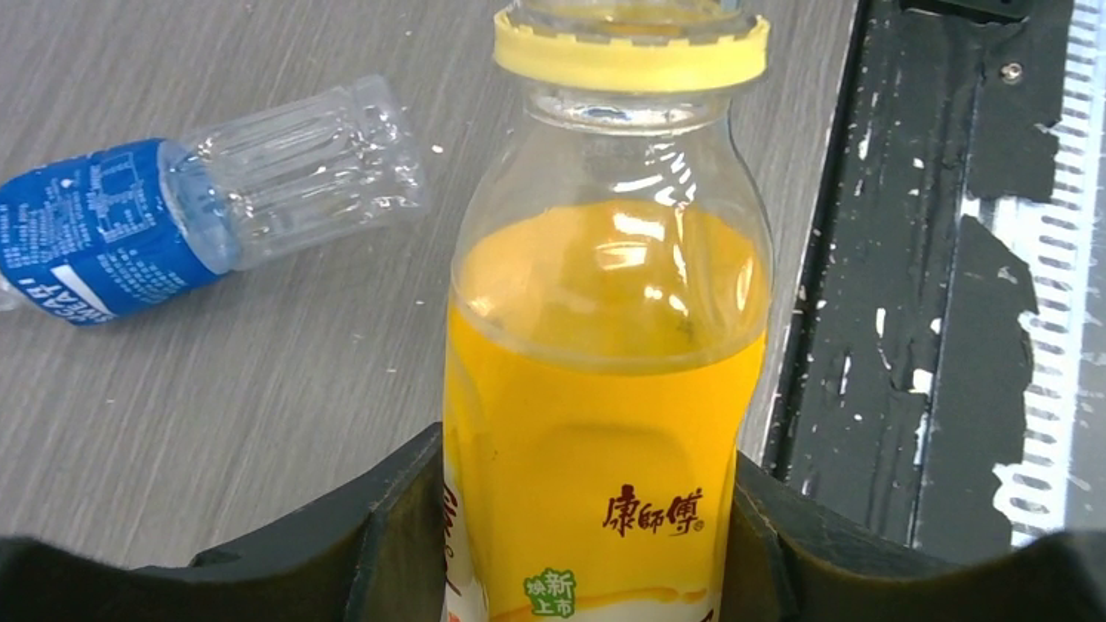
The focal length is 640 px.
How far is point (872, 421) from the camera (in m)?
0.296
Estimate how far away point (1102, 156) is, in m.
0.328
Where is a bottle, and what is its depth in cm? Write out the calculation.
Position in the image: (128, 222)
Edges: (161, 140), (202, 285)
Apparent size = √((202 - 161)² + (285 - 140)²) = 151 px
Physical size ≈ 6.0 cm
Depth = focal length × physical size / apparent size = 640 × 6.0 / 151 = 25.4 cm
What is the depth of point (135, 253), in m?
0.251
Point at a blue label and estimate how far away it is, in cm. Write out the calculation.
Position in the image: (92, 251)
Edges: (1, 270), (169, 210)
Apparent size = √((169 - 1)² + (270 - 210)²) = 178 px
Physical size ≈ 6.6 cm
Depth = focal length × physical size / apparent size = 640 × 6.6 / 178 = 23.7 cm
